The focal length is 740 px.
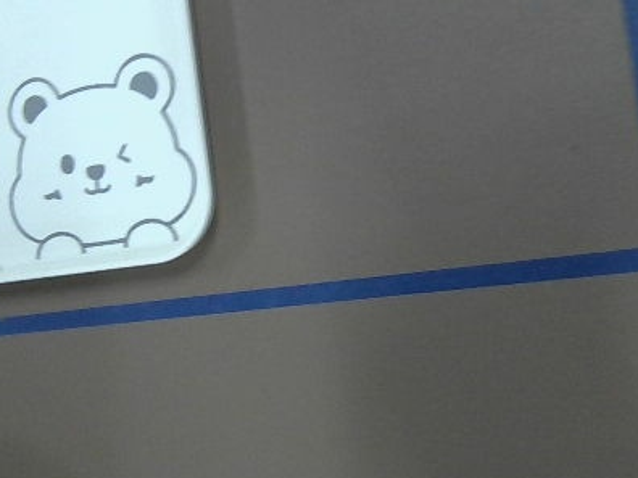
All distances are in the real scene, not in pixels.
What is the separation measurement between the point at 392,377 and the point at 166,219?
139mm

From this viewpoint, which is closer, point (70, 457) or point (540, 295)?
point (540, 295)

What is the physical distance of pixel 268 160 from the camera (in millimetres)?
370

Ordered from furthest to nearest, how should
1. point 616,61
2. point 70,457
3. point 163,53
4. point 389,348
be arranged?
point 70,457, point 163,53, point 389,348, point 616,61

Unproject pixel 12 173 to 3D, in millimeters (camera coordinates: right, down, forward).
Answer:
(-171, -37, 412)

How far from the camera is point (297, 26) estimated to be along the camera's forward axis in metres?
0.36

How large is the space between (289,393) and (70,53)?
0.22 m

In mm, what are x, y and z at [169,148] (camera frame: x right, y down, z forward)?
(-77, -47, 383)

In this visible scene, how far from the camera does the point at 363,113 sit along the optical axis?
35.5 centimetres

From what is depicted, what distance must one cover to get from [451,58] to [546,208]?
0.08 m

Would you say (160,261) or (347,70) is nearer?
(347,70)

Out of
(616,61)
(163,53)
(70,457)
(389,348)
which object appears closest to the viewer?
(616,61)

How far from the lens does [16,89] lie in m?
0.41

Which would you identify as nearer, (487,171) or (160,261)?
(487,171)

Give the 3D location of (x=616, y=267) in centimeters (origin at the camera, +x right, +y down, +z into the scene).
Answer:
(12.8, 1.2, 32.4)

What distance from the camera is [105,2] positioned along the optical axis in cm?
39.2

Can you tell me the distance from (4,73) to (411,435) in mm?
293

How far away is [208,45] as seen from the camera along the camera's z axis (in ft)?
1.24

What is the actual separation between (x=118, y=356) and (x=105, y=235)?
0.212 ft

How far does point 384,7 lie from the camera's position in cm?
35.1

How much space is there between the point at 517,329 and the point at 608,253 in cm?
5.1

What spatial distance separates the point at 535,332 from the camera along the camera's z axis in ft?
1.10

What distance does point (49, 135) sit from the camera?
40.4 cm
